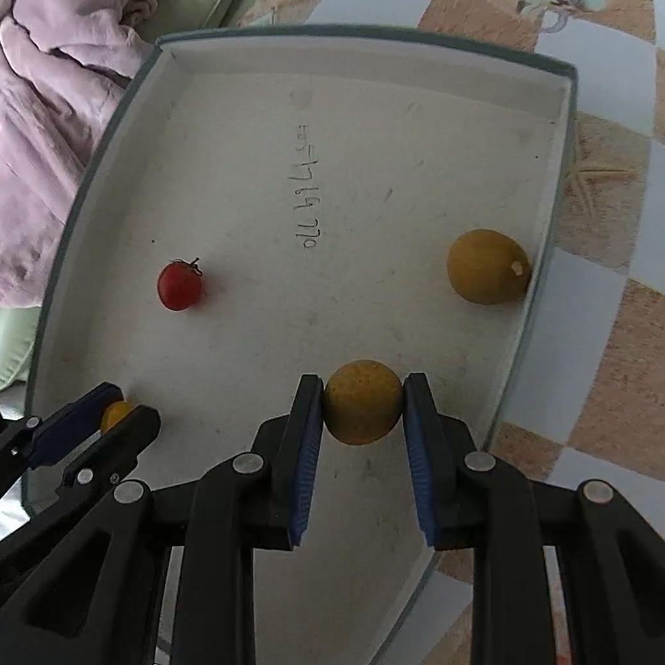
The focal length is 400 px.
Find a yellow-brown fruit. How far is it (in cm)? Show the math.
Pixel: (487, 267)
Edge pixels: (489, 229), (489, 305)
Apparent size = 305 - 229 = 76 px
Actual size ≈ 2.4 cm
Depth = focal length × actual size / apparent size = 400 × 2.4 / 76 = 12.6 cm
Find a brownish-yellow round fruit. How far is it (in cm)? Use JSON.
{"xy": [362, 409], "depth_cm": 10.7}
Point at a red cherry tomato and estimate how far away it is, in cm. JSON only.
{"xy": [180, 286], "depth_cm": 15.2}
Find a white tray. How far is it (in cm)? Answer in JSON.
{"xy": [539, 118], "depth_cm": 14.3}
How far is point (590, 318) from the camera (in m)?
0.127
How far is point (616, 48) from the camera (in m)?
0.140
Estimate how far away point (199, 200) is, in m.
0.177
